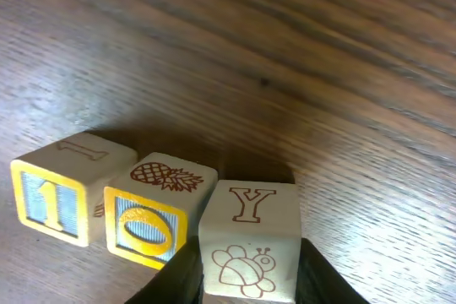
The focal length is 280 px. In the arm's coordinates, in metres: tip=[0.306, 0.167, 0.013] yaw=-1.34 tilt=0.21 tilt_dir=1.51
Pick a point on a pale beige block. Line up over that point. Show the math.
Pale beige block: at (251, 236)
Spot straight below the gripper: (247, 251)
Offset right in the image ≈ 0.003 m
Offset up in the image ≈ 0.014 m
Image right, in the arm's axes = (cos(yaw), sin(yaw)) = (cos(-1.34), sin(-1.34)) = (0.229, -0.973)
Image up, in the arm's axes = (-sin(yaw), cos(yaw)) = (0.973, 0.229)
Move = offset right × image right + offset up × image up = 0.003 × (0.229, -0.973) + 0.014 × (0.973, 0.229) = (0.014, 0.000) m
New position = tip + move = (0.306, 0.167) + (0.014, 0.000) = (0.320, 0.167) m
Length of the move = √(0.014² + 0.000²) = 0.014 m
Lined up already (within 0.02 m)? 0.014 < 0.02, so yes
